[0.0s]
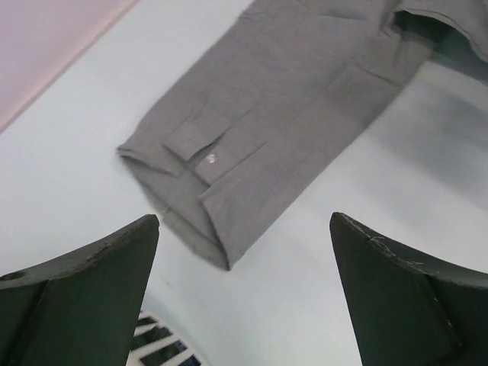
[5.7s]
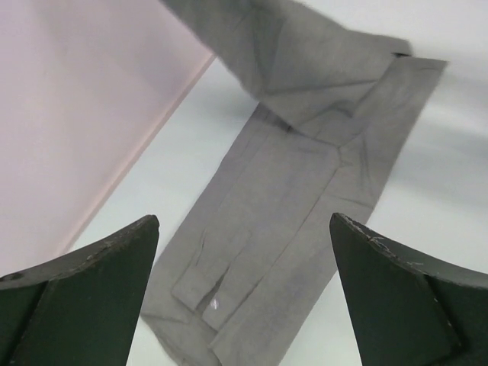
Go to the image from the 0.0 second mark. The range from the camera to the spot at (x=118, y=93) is 48 cm.
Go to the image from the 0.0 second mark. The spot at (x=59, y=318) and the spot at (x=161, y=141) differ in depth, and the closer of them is the spot at (x=59, y=318).
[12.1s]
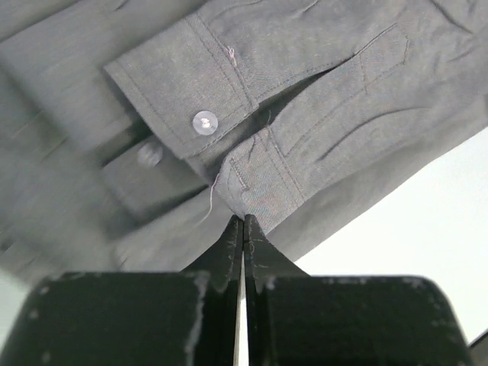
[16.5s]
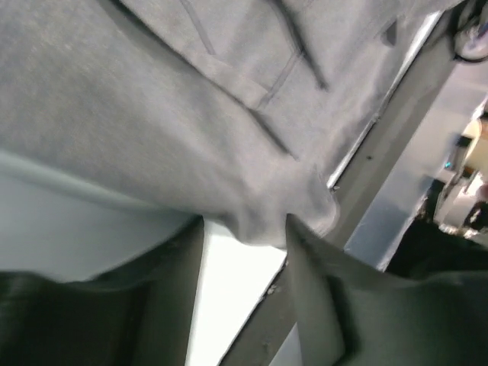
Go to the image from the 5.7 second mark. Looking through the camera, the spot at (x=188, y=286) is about 45 cm away.
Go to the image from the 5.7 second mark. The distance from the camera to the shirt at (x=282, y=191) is 47 cm.
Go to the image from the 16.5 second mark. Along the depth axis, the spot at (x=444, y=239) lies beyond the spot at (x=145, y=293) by 72 cm.
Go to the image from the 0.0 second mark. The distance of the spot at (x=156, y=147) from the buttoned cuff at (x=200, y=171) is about 8 cm.
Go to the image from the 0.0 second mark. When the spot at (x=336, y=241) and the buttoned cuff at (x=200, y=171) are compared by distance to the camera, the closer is the spot at (x=336, y=241).
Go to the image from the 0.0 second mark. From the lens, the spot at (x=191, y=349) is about 33 cm away.
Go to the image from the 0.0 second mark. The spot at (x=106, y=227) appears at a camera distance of 40 cm.
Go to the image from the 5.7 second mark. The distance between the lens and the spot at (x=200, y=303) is 43 cm.
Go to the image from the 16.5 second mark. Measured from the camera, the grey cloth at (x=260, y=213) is 17 cm away.
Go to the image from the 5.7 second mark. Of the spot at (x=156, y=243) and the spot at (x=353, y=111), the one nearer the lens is the spot at (x=156, y=243).
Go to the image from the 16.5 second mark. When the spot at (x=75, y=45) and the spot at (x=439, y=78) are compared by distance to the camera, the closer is the spot at (x=75, y=45).
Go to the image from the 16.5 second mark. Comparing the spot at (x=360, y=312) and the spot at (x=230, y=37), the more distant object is the spot at (x=230, y=37).
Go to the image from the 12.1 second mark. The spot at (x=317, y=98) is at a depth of 17 cm.
